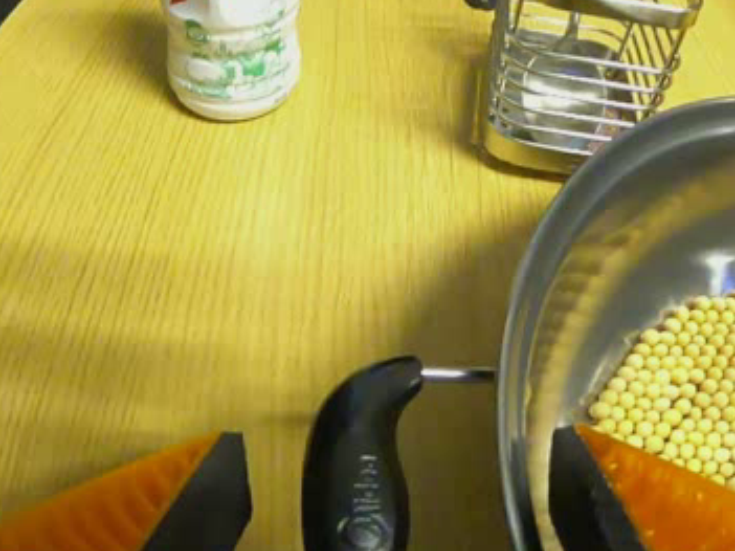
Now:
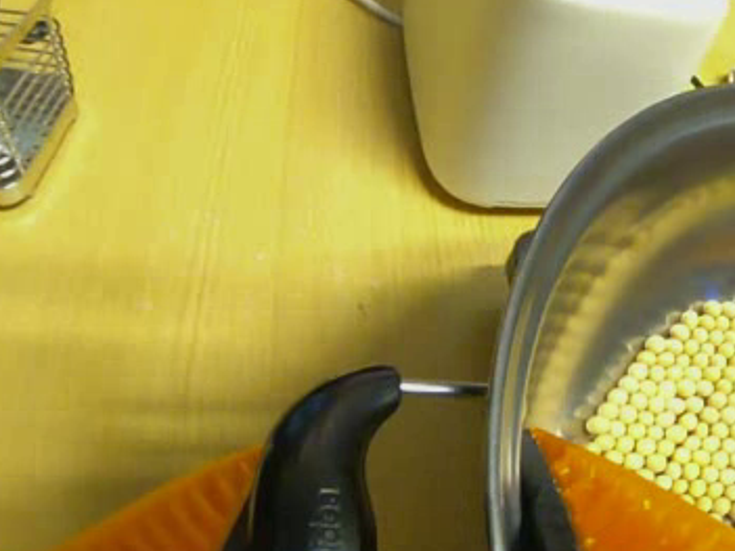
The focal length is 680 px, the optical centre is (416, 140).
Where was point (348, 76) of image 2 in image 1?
out of view
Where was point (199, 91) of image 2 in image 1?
[707, 71]
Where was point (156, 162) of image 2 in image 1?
hidden
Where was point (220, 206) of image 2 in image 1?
out of view
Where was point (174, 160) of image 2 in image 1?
out of view
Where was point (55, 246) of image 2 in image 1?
hidden
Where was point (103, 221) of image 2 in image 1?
hidden
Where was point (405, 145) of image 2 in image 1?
out of view
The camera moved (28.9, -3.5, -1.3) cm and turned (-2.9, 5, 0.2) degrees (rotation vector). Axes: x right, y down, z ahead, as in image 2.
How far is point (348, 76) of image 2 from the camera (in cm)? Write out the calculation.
In image 1: out of view, so can't triangulate
Depth ≈ 46.0 cm
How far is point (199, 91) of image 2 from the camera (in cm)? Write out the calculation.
In image 1: (707, 71)
Lens distortion: too large to triangulate
Depth ≈ 42.3 cm
